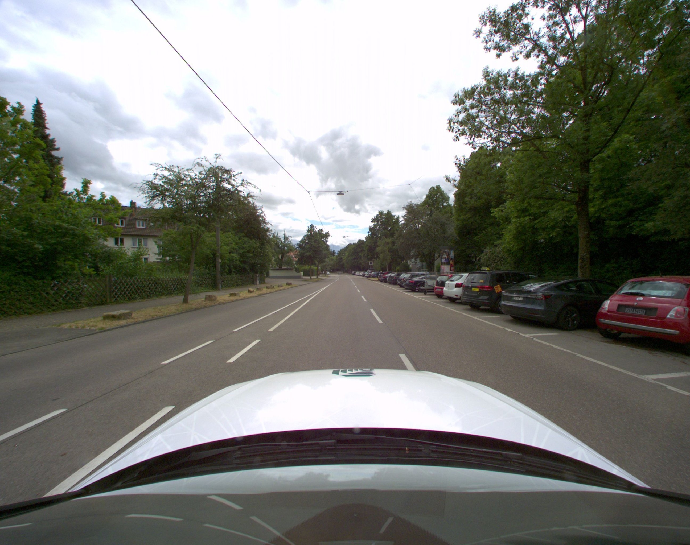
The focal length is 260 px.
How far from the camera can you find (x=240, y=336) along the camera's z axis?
638cm

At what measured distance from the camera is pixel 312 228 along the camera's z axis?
45.8 metres

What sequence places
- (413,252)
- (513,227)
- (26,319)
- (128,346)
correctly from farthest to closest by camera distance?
(413,252) > (513,227) > (26,319) > (128,346)

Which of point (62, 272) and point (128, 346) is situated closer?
point (128, 346)

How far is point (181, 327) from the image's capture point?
7665 millimetres

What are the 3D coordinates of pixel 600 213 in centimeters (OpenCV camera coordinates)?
(1424, -321, 1463)

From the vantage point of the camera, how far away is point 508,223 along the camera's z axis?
22.3 metres

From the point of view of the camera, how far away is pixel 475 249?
1221 inches

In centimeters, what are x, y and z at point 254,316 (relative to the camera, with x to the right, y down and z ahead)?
(-347, 163, 941)

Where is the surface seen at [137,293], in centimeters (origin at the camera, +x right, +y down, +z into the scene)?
(-1077, 114, 1308)

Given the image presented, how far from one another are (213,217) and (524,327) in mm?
13061

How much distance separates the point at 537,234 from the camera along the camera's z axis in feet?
58.3

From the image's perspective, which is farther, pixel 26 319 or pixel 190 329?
pixel 26 319

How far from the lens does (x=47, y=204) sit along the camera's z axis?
934 cm

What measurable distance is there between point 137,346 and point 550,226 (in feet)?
70.2

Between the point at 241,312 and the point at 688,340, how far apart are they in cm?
1213

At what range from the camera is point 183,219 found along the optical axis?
11.7 m

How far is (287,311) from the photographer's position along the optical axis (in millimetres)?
10553

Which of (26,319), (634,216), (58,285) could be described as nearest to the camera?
(26,319)

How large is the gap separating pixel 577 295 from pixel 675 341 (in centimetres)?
226

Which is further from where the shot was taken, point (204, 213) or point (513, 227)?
point (513, 227)

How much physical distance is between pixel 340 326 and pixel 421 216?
25.7 m

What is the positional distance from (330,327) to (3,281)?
1043cm
